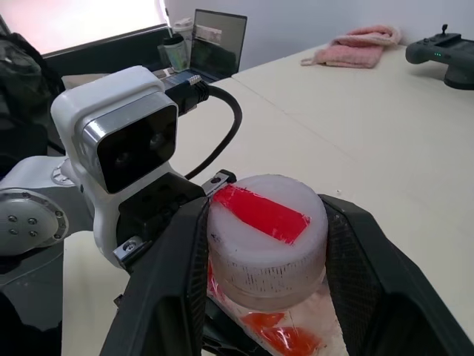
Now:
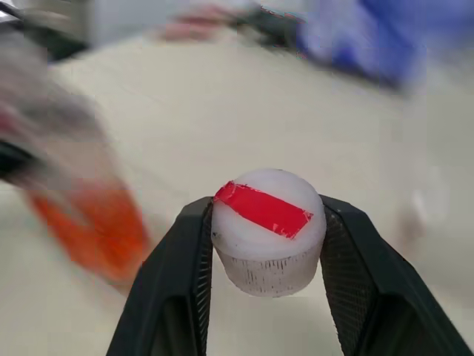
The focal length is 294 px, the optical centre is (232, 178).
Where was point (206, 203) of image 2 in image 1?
on the gripper
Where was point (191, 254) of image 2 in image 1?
on the gripper
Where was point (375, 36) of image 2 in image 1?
out of view
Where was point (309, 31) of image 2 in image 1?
out of view
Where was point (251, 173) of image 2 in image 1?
moved
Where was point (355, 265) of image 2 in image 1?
on the gripper
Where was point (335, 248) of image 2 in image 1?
on the gripper
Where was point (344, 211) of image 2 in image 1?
on the gripper
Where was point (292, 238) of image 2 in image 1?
moved
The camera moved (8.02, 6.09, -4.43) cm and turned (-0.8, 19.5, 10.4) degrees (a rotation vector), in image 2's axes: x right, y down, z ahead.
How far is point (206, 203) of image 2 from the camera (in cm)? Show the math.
Match in image 1: it moves with the camera, so can't triangulate
Estimated depth ≈ 8.7 cm
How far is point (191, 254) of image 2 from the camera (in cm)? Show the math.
Match in image 1: it moves with the camera, so can't triangulate
Estimated depth ≈ 6.5 cm
